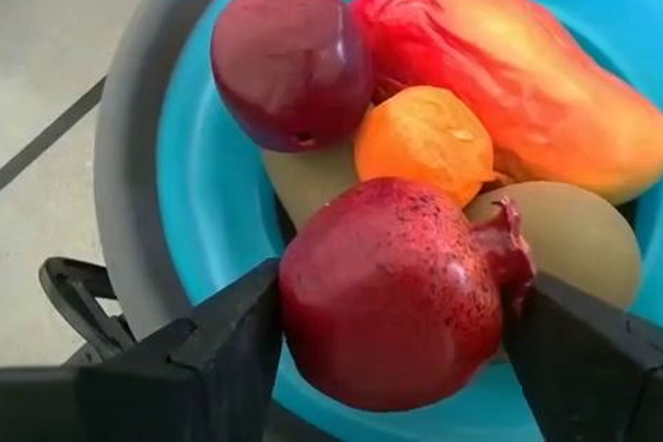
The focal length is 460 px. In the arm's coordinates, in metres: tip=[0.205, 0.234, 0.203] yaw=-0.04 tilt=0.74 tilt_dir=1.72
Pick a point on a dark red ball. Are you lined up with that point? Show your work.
Dark red ball: pixel (393, 293)
Where the gripper would land, going straight down: (387, 272)
Offset right in the picture ≈ 0.002 m
Offset up in the picture ≈ -0.009 m
Picture right, in the arm's axes = (cos(yaw), sin(yaw)) = (cos(-0.04), sin(-0.04)) = (0.999, -0.040)
Picture up, in the arm's axes = (-sin(yaw), cos(yaw)) = (0.040, 0.999)
Move = offset right · picture right + offset up · picture up = 0.002 · (0.999, -0.040) + (-0.009) · (0.040, 0.999) = (0.002, -0.009) m
New position = tip + move = (0.205, 0.234) + (0.002, -0.009) = (0.207, 0.225) m
Length of the move = √(0.002² + (-0.009)²) = 0.009 m
Lined up (within 0.02 m)? 0.009 < 0.02, so yes
